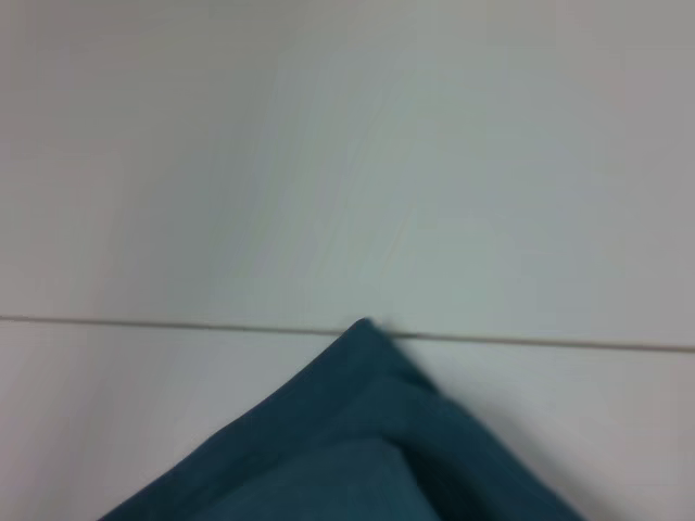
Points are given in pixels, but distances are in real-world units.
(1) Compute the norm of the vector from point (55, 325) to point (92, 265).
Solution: Estimated: 0.047 m.
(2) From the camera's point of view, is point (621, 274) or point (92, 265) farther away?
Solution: Probably point (92, 265).
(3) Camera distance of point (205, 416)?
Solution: It's about 0.365 m away.
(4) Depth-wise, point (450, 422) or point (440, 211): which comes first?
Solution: Pretty sure it's point (450, 422).
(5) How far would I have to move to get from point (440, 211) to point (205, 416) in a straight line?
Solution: Around 0.188 m, point to point.
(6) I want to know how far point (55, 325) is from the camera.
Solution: It's 0.424 m away.
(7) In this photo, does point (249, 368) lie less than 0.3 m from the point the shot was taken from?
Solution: no
